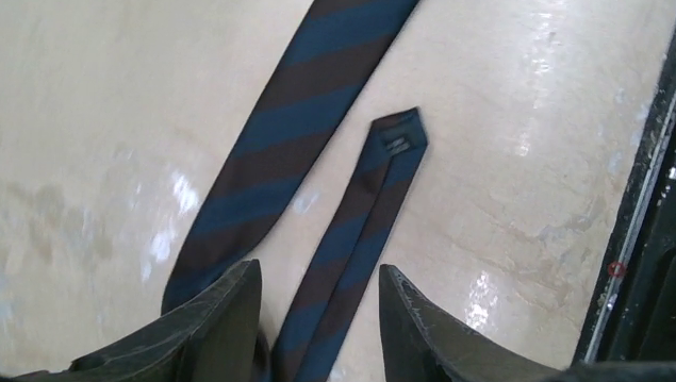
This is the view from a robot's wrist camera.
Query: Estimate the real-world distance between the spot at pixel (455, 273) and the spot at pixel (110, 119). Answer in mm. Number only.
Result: 223
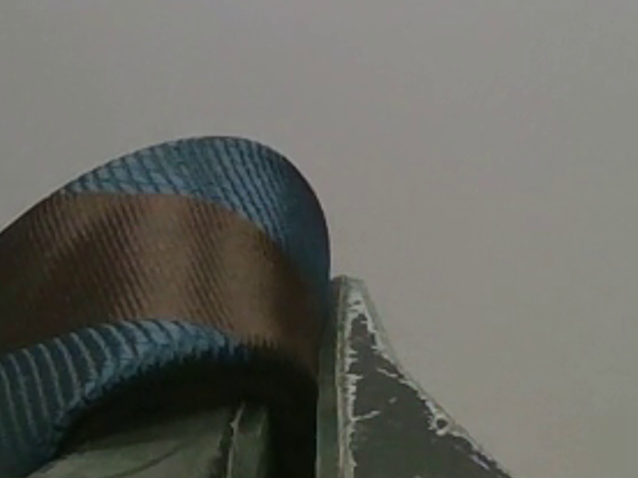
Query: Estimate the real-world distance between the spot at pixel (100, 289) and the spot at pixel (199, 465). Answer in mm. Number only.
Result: 31
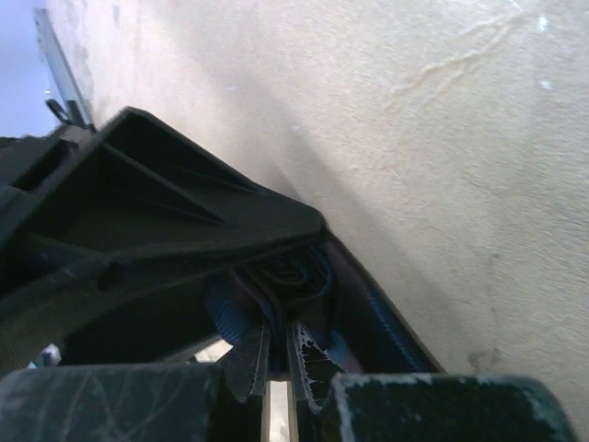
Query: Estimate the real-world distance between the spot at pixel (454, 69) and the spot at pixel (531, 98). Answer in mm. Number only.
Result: 21
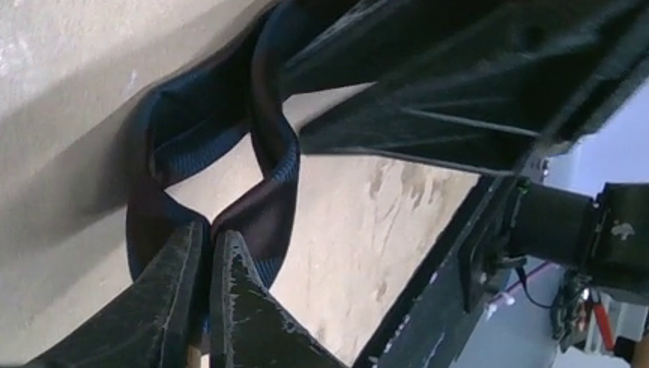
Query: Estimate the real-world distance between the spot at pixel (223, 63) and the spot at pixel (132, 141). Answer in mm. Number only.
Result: 43
